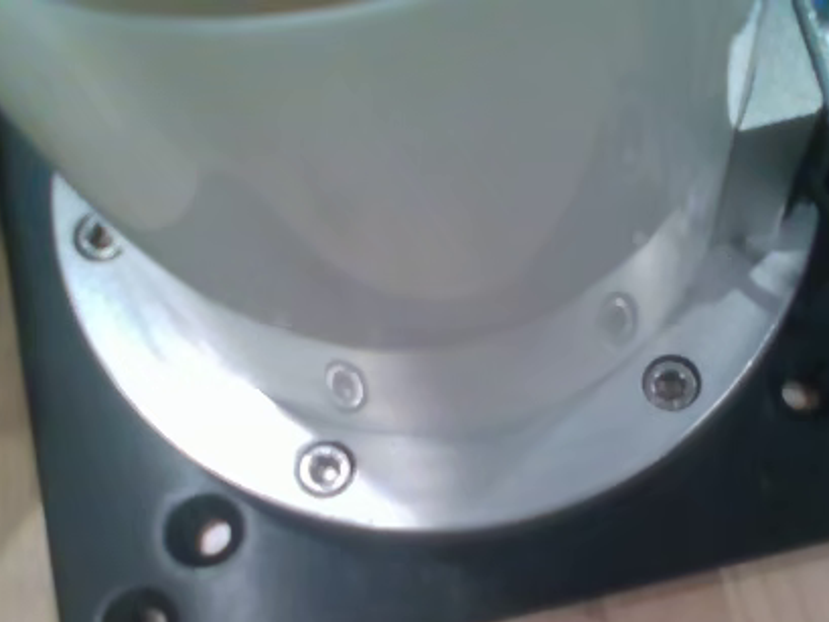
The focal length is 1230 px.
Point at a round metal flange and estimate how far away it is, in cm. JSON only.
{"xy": [544, 434], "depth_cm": 18.6}
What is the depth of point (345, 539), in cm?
19.5
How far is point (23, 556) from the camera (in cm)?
20.3
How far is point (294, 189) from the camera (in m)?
0.114
